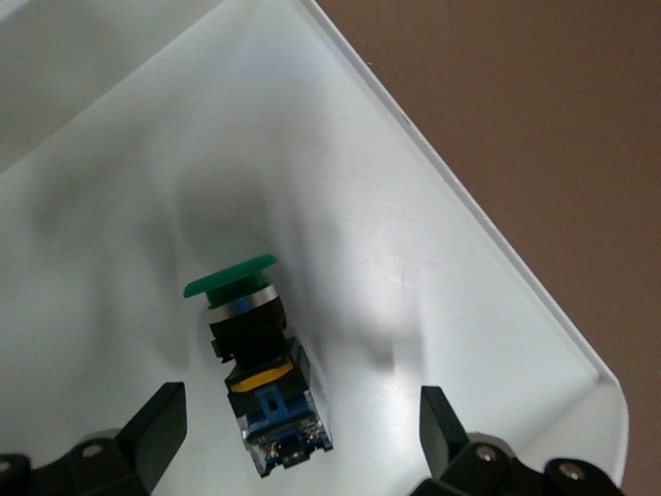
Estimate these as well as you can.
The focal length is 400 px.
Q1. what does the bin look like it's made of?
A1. It looks like smooth, slightly shiny white plastic.

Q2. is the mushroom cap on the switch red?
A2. No, it's green

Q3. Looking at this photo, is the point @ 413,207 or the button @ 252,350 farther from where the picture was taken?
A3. the point @ 413,207

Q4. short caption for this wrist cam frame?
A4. Push-button switch in a white bin

